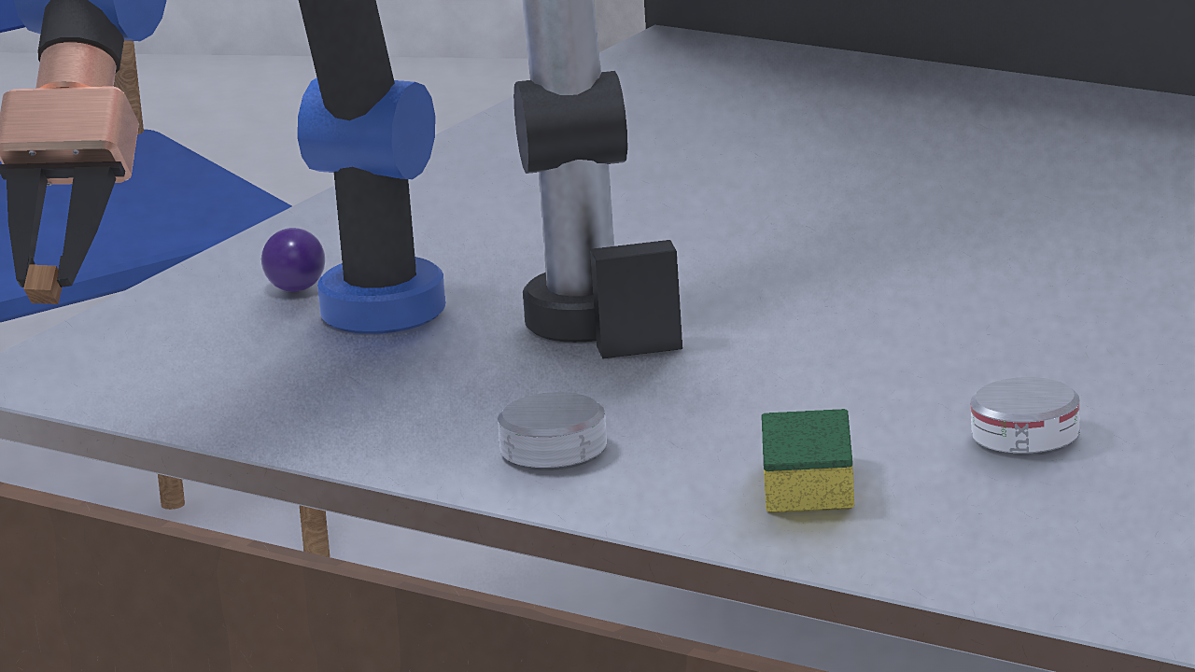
Which of these is closer to the viewer: the ball at 293,259 or the sponge at 808,461?

the sponge

the spot at pixel 409,67 further from lens than the can at 552,430
True or false?

true

camera to the block at 42,285 distance pls

3.02 meters

